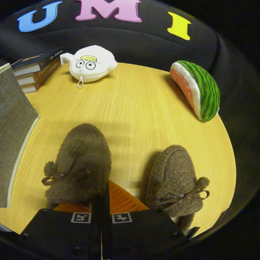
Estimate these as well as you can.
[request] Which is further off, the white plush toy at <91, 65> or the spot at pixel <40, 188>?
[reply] the white plush toy at <91, 65>
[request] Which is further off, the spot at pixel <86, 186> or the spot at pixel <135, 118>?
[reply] the spot at pixel <135, 118>
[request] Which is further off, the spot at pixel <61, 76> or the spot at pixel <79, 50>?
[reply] the spot at pixel <61, 76>
